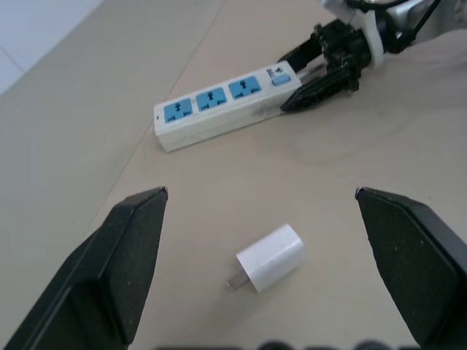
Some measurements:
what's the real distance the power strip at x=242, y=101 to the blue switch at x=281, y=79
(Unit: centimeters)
approx. 5.0 centimeters
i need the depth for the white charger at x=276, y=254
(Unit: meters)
approx. 0.204 meters
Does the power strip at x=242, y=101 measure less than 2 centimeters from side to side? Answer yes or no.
no
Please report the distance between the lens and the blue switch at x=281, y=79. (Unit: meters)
approx. 0.322 meters
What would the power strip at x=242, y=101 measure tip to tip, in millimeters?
approx. 172 millimeters
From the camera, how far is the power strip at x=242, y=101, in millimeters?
approx. 323 millimeters
